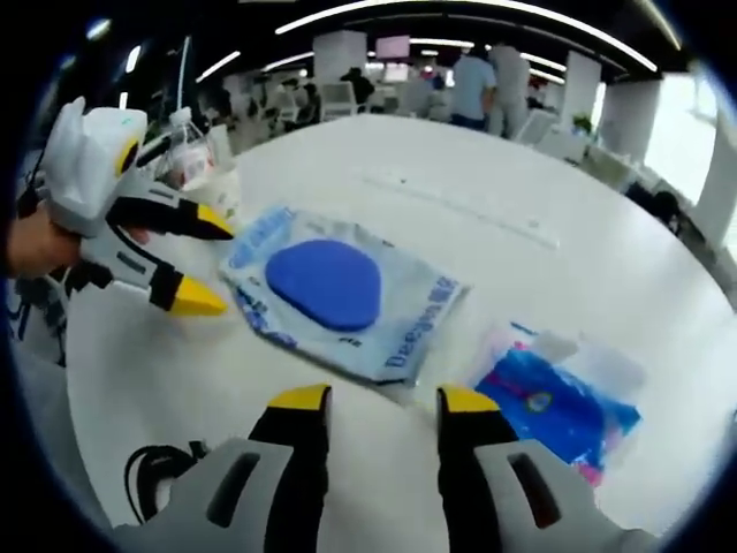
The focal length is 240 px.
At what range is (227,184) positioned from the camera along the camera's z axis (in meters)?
0.21

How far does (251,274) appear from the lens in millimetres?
202

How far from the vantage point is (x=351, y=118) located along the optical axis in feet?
2.57

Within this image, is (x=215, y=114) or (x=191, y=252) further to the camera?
(x=215, y=114)

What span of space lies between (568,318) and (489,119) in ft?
8.03

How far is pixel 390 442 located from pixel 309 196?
307mm

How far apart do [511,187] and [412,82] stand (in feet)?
10.49

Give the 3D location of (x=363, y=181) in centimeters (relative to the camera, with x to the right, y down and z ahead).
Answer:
(-2.3, -14.8, 34.4)

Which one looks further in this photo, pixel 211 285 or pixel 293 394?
pixel 211 285

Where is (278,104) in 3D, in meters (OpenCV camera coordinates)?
(-1.581, -2.764, 2.853)

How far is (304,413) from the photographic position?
0.269 feet

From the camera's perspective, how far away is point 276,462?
2.04 inches

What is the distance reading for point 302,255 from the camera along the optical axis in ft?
0.69

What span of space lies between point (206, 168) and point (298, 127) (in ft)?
12.00

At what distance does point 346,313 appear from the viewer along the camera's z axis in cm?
17.1

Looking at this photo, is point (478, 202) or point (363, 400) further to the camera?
point (478, 202)

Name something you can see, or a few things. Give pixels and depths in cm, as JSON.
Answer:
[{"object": "blue tissue pack", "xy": [554, 409], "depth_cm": 10.9}, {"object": "people", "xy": [484, 82], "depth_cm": 153.7}, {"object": "blue-oval packet", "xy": [341, 294], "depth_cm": 18.2}]

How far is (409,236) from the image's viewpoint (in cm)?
25.0
